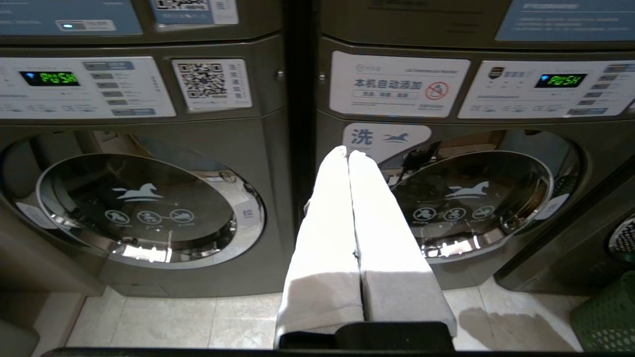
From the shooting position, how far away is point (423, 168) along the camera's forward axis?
647 mm

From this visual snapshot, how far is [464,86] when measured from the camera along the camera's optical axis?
0.48 meters

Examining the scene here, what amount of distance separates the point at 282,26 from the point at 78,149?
433 millimetres

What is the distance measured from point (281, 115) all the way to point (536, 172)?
545mm

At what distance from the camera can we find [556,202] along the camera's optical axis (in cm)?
76.9

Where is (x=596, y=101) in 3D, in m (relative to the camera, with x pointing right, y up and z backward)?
(0.445, 0.128, -0.515)

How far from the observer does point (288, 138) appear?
62.1cm

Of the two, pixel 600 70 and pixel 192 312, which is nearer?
pixel 600 70

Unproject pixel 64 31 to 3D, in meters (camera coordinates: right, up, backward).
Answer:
(-0.311, 0.183, -0.396)

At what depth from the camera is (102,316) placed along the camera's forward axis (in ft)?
3.75

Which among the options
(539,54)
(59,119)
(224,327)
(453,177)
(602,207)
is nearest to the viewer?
(539,54)

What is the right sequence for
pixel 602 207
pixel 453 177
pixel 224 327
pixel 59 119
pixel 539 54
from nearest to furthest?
pixel 539 54 → pixel 59 119 → pixel 453 177 → pixel 602 207 → pixel 224 327

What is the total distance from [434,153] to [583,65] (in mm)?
247

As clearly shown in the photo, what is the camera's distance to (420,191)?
2.361ft

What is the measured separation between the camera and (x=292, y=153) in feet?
2.19

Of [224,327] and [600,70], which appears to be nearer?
[600,70]

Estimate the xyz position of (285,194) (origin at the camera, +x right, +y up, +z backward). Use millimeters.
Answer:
(-75, -30, -740)

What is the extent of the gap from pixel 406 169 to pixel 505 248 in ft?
1.74

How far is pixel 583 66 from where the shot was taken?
18.14 inches

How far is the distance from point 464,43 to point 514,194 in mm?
464

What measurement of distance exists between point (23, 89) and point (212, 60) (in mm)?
273

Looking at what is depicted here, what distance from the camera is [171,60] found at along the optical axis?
44.3cm

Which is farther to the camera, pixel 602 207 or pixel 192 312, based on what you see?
pixel 192 312
